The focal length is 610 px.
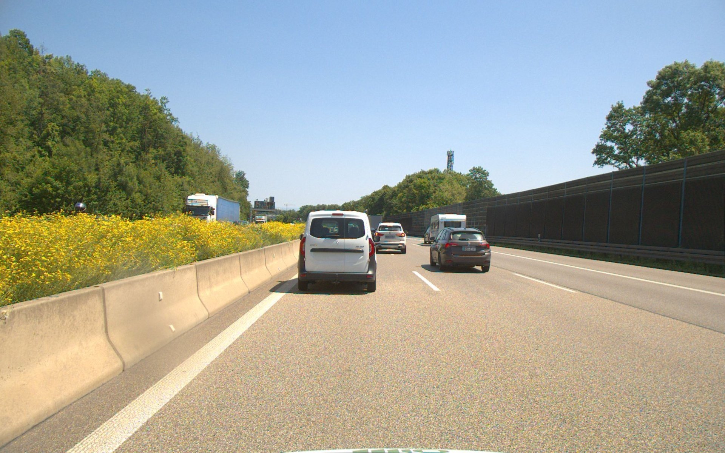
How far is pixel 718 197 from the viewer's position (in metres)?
26.1

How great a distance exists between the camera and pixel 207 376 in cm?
604

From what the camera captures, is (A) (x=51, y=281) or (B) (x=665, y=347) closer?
(A) (x=51, y=281)

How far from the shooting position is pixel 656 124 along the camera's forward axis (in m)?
78.4

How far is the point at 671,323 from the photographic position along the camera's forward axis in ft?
32.4

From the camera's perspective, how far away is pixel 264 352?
23.7 ft

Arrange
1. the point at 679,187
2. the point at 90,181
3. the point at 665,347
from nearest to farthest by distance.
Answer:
the point at 665,347 → the point at 679,187 → the point at 90,181

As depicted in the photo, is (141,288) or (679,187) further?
(679,187)

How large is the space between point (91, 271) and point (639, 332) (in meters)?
7.53

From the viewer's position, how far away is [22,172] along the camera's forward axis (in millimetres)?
73819

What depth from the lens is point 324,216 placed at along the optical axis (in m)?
12.9

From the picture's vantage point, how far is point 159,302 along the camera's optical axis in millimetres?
7657

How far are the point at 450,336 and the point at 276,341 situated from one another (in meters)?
2.37

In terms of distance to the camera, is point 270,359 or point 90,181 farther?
point 90,181

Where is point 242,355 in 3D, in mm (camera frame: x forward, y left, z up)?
(7032, 1447, -1463)

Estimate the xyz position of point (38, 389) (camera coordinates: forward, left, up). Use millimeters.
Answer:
(4615, 2496, -1198)

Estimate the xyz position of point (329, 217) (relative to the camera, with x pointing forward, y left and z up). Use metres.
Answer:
(12.81, 0.81, 0.11)

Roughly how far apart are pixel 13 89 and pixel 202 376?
75441mm

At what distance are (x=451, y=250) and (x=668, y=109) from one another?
5621 centimetres

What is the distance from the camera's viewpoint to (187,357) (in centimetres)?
683

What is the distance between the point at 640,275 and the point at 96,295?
1869cm

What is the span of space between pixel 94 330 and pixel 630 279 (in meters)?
16.8

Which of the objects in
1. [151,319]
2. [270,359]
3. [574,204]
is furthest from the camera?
[574,204]
